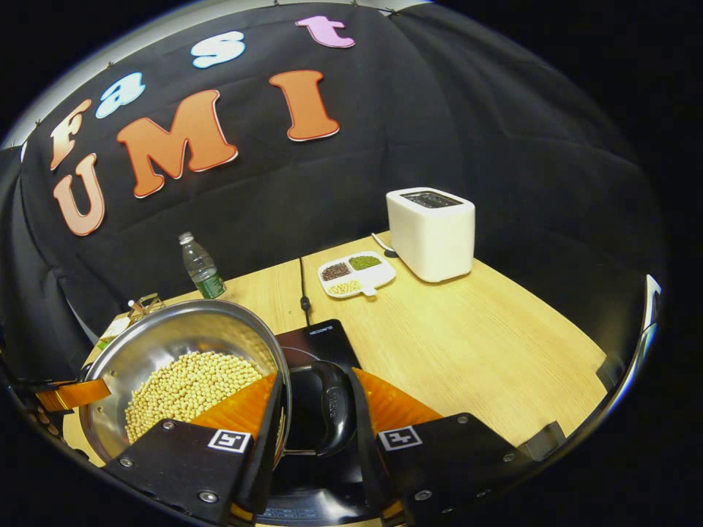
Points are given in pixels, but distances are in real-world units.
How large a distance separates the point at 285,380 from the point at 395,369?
0.723ft

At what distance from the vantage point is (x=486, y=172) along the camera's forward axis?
74.3cm

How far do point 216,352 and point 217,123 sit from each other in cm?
72.5

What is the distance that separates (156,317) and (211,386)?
137 millimetres

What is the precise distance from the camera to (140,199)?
513mm

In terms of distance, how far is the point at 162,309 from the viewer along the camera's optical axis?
23.9 cm

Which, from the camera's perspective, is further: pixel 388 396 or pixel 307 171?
pixel 307 171

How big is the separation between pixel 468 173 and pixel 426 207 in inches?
24.11

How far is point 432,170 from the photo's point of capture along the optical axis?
79.5cm

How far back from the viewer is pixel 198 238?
65.7 cm

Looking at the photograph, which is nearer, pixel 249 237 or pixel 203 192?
pixel 203 192

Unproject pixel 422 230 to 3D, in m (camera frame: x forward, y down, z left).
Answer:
(0.402, -0.067, -0.128)

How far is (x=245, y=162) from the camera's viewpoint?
0.610m

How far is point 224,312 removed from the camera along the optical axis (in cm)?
23.2

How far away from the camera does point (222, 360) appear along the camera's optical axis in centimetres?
24.5

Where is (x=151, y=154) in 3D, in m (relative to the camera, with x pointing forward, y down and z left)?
(0.463, -0.418, 0.620)

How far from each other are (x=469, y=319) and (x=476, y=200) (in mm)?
706

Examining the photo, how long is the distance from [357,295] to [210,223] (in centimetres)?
54.5

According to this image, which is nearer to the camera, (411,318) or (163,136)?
(411,318)

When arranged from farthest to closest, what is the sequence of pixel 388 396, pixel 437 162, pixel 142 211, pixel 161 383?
pixel 437 162
pixel 142 211
pixel 161 383
pixel 388 396

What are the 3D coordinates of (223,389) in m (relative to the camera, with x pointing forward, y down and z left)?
(0.207, 0.169, 0.142)

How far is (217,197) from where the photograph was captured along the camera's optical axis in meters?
0.629

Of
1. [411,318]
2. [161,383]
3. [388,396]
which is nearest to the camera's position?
[388,396]
